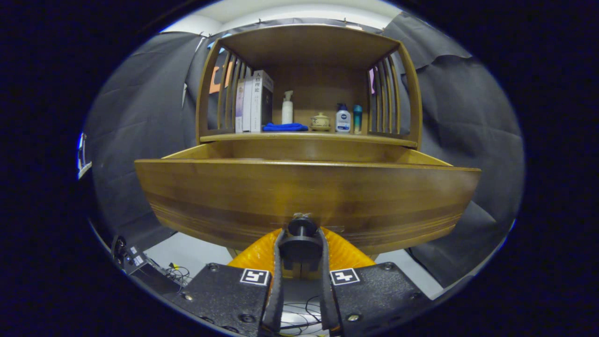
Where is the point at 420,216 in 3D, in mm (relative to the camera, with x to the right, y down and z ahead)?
(151, 68, 143)

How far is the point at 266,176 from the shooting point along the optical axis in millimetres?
133

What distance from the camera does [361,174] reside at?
128 mm

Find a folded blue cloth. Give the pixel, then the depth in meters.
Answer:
[284, 127], 0.489 meters

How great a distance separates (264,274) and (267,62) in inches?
29.22

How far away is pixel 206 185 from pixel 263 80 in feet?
1.598

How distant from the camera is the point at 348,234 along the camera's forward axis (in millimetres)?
149

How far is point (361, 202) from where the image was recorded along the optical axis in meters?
0.137

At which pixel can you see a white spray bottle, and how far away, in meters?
(287, 107), 0.555 meters

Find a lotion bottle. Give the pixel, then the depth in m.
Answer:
(343, 118), 0.572 m

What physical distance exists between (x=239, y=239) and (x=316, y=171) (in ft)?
0.449

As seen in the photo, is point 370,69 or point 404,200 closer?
point 404,200

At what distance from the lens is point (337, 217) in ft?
0.468

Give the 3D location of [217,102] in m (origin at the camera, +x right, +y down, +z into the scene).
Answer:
(-0.613, -0.557, 0.829)

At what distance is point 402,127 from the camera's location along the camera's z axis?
0.856 metres

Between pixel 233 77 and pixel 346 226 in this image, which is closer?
pixel 346 226

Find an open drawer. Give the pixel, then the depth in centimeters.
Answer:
(306,199), 13.8 centimeters

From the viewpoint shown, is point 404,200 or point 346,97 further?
point 346,97

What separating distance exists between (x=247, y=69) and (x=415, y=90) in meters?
0.653

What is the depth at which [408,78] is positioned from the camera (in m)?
0.241

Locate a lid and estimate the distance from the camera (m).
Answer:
[321,115], 0.554 m

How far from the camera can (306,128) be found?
56.7 centimetres

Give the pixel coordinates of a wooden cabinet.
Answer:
(309, 140)
